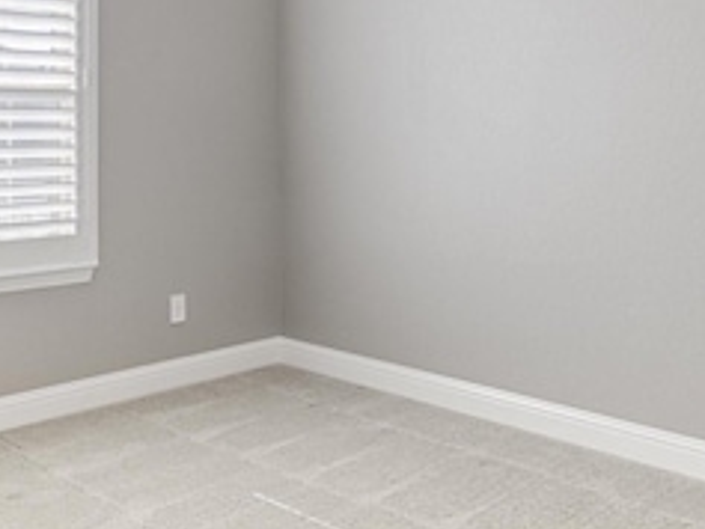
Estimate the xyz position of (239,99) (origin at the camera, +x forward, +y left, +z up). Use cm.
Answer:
(435, 53, 77)

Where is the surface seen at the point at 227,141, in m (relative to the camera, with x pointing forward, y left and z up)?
(4.32, 0.58, 0.58)

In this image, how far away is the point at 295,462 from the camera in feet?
11.1

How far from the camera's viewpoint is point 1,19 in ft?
11.1

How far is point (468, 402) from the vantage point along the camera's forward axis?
3957mm

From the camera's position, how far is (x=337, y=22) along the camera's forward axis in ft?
13.9

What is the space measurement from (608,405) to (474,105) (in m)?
1.21

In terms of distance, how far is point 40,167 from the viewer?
361 centimetres

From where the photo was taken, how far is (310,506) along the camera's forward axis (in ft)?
9.94

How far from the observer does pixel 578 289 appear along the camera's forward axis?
11.8 feet

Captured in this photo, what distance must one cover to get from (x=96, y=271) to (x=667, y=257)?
7.11 ft

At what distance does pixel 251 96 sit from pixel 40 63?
1.13 metres

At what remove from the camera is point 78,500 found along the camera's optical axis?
301cm

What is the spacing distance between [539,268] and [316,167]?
1237 millimetres

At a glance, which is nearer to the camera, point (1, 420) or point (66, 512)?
point (66, 512)

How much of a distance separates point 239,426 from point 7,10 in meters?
1.81

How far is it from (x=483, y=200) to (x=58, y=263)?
5.58ft

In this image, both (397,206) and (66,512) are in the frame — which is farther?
(397,206)

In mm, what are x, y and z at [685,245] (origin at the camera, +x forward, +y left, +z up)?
(3299, -1088, 83)

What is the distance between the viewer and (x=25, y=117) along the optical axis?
3526 millimetres
